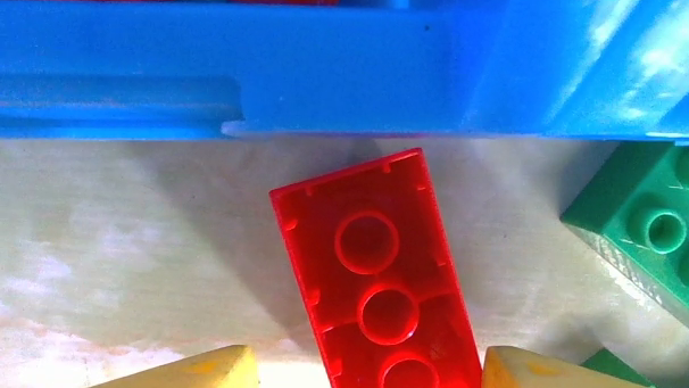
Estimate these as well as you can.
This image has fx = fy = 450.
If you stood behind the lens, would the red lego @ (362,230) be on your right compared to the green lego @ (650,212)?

no

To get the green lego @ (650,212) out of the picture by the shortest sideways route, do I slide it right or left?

right

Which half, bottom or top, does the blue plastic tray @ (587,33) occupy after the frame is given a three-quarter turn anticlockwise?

bottom

